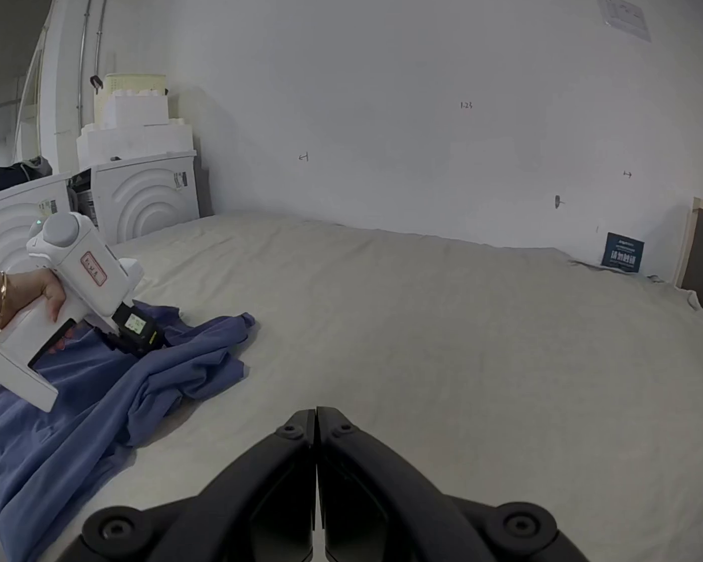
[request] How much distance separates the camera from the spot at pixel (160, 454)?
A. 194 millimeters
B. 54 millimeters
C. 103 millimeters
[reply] A
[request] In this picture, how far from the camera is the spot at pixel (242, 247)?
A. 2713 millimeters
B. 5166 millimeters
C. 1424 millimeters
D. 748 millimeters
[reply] D
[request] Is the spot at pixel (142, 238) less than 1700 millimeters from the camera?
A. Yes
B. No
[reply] A
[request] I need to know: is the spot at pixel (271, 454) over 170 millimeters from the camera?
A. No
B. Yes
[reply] A
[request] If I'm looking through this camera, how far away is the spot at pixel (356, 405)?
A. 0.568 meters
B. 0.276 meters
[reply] B
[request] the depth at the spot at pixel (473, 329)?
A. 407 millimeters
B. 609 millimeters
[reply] A
